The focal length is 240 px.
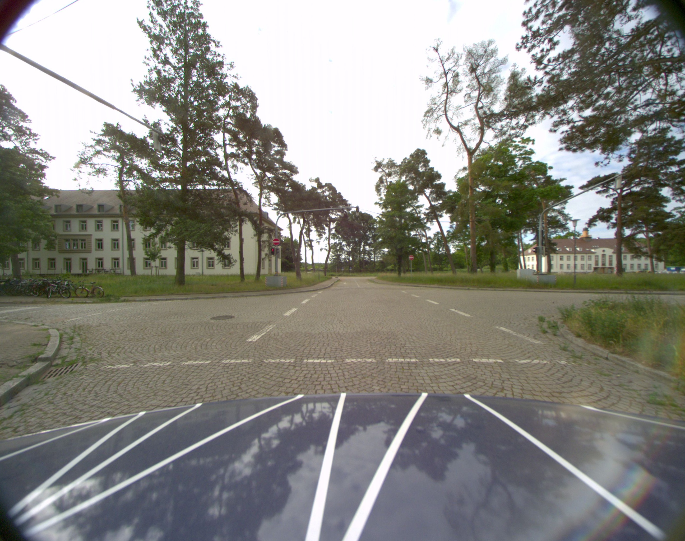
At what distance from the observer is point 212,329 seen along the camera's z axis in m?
7.08

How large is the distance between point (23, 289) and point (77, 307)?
7.68 meters

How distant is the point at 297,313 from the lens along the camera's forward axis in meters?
9.14

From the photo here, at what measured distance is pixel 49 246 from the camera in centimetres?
4460

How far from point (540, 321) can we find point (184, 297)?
17762 mm

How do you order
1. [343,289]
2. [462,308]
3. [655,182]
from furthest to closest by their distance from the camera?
1. [655,182]
2. [343,289]
3. [462,308]

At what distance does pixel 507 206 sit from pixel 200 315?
3509cm

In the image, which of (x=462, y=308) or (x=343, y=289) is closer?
(x=462, y=308)

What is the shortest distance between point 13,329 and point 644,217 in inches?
1647

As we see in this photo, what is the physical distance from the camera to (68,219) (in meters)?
44.4

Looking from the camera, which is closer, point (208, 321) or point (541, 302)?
point (208, 321)

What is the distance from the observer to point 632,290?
57.4 ft

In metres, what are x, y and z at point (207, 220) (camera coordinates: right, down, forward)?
(-11.47, -4.39, 20.22)

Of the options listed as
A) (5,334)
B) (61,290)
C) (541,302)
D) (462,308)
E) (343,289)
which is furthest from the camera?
(343,289)

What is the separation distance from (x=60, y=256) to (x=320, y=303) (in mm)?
60958

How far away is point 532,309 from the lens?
10.5m

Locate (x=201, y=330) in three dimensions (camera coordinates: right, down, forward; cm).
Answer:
(-409, 164, 692)

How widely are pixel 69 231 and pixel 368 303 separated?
61875 mm

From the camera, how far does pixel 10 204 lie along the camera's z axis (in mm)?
16427

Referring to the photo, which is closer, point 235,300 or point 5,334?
point 5,334

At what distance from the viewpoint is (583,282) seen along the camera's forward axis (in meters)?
19.5

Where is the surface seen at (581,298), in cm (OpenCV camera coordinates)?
(1441, 151, 1461)

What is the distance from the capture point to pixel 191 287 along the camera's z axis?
59.8ft
